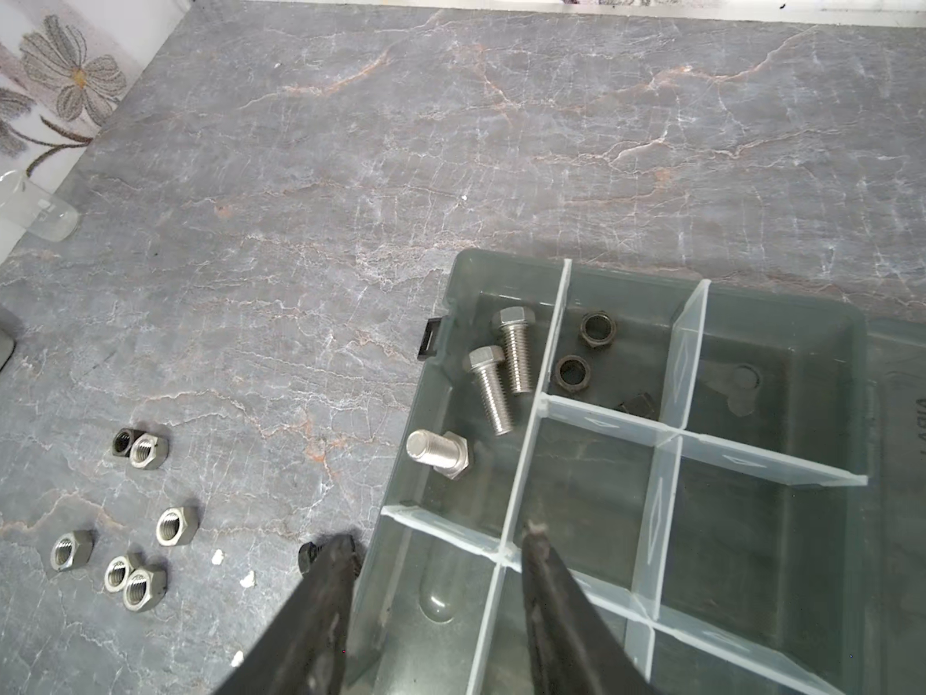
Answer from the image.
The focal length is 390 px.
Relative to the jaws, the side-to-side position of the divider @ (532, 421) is 4.9 centimetres right.
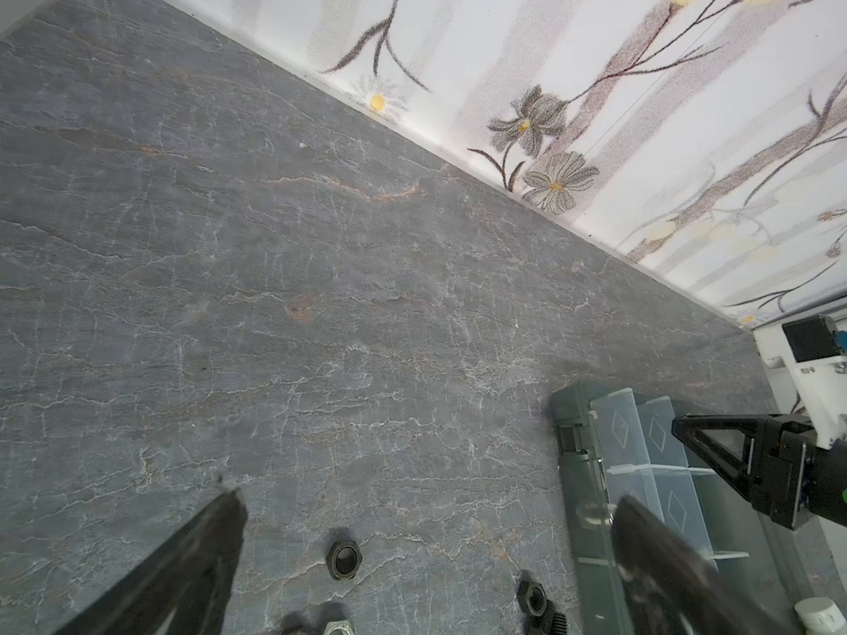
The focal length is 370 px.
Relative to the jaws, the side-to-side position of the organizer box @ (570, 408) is 14.6 centimetres right.
